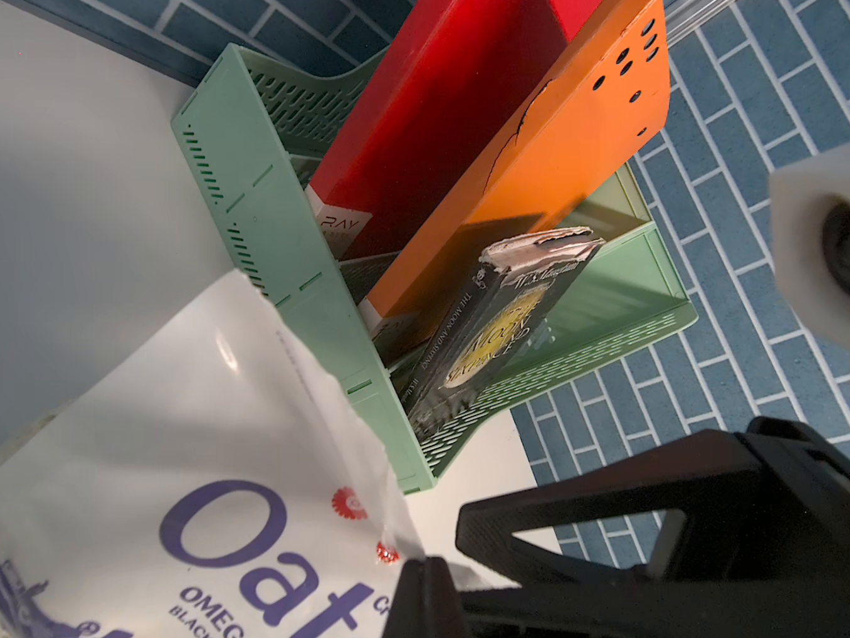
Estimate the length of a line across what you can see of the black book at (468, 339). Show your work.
Physical size ≈ 15.9 cm
Edge pixels: (408, 416), (557, 229)
Apparent size = √((557 - 408)² + (416 - 229)²) = 239 px
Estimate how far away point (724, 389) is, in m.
0.571
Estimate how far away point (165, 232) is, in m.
0.298
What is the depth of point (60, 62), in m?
0.281
